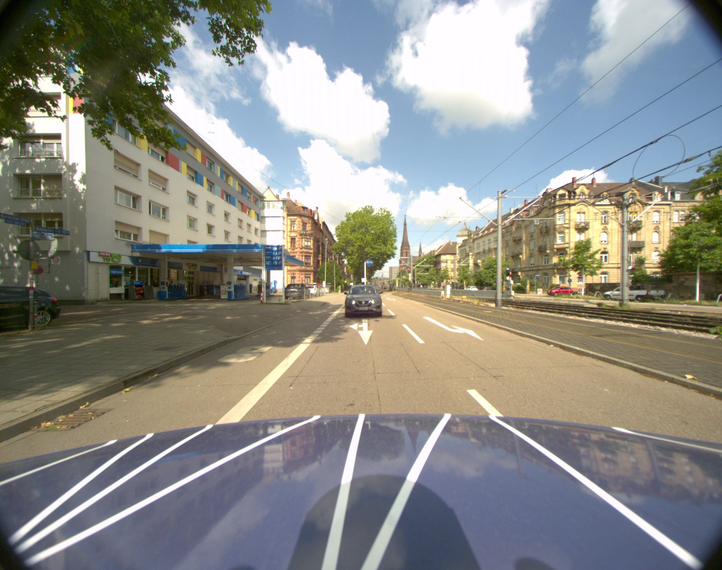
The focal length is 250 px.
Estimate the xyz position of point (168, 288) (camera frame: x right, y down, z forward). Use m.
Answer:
(-19.02, 0.03, 24.80)

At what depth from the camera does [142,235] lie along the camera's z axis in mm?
22575

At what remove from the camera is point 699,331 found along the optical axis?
896 centimetres

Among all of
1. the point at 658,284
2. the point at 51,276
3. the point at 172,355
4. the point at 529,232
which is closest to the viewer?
the point at 172,355

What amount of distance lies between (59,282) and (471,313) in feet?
90.6

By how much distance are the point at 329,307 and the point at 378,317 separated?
297 inches

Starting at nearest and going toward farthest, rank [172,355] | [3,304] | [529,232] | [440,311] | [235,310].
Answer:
[172,355]
[3,304]
[440,311]
[235,310]
[529,232]

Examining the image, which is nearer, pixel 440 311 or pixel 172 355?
pixel 172 355

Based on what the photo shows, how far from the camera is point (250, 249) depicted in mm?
21469

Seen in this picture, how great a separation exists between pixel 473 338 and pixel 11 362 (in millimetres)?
10767

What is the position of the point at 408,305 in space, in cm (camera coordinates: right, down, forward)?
(355, 133, 1951)

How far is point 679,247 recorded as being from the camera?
2029 cm

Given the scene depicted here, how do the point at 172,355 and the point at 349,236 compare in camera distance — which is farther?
the point at 349,236

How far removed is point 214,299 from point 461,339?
25415 mm

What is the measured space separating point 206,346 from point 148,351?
124cm

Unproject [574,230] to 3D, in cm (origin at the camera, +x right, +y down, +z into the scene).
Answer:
(3793, -1031, 4540)

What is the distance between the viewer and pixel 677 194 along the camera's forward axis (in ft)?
151

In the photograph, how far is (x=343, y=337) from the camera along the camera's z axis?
27.3 feet

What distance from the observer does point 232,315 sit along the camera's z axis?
43.2 ft

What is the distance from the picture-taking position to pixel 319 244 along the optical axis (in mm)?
58783

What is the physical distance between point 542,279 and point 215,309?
186 feet

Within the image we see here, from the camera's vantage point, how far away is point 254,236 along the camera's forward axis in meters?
46.0
